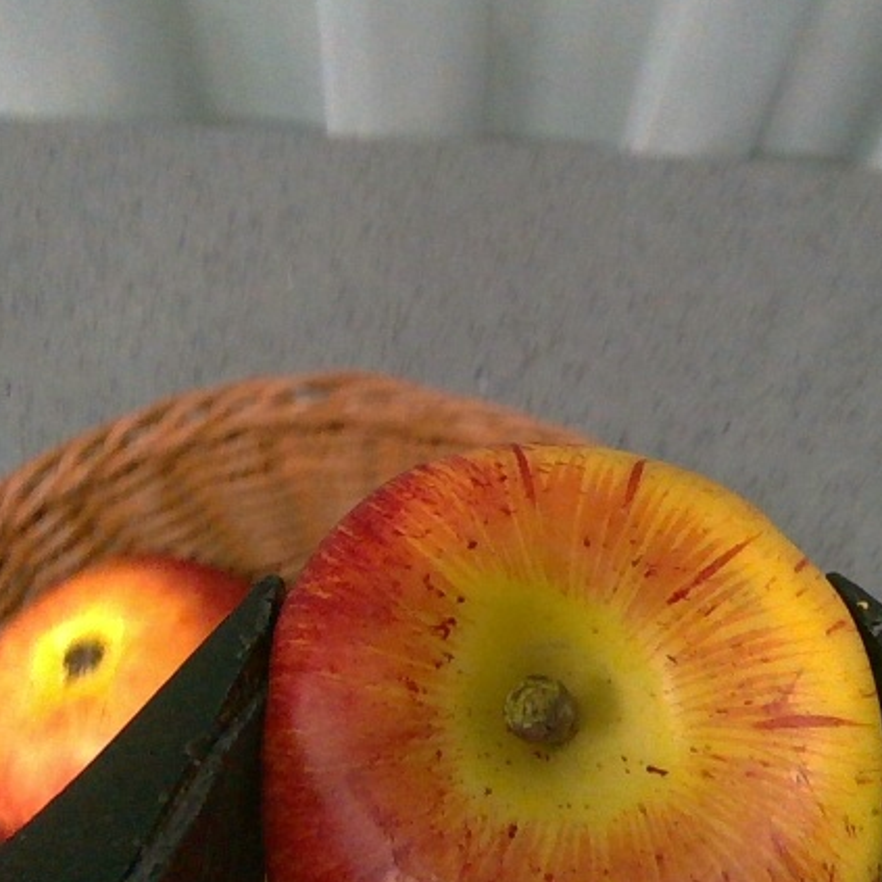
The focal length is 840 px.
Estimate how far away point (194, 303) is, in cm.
32.5
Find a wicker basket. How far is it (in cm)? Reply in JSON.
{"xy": [234, 476], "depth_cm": 21.9}
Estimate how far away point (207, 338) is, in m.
0.31
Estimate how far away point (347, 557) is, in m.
0.09
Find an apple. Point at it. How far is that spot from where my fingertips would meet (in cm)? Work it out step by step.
Where the fingertips would meet: pixel (535, 592), depth ≈ 10.2 cm
Apple: pixel (568, 680), depth ≈ 8.1 cm
Forward = object depth − fingertip depth = 8.1 − 10.2 = -2.1 cm
Right of the fingertips ≈ 0.1 cm
Down from the fingertips ≈ 0.4 cm
Distance = √(forward² + right² + down²) = √((-2.1)² + 0.1² + 0.4²) = 2.1 cm
